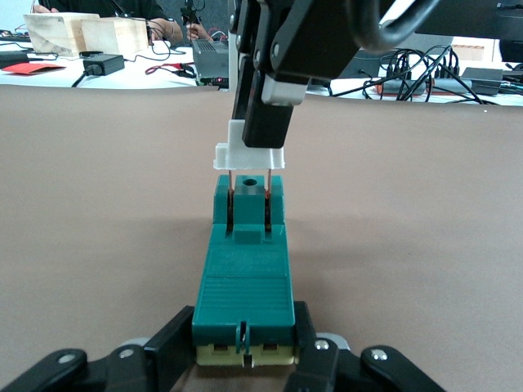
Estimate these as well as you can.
- Determine the axial distance between the fingertips and the lever near (x=249, y=156). (in millimeters)
= 10
- How far must the arm move sideways so the gripper is aligned with the green block near (x=246, y=278)? (in millimeters) Positive means right.
= 2
- what sideways move puts the gripper in line with the lever near (x=249, y=156)? (in millimeters) Positive means right.
= 3
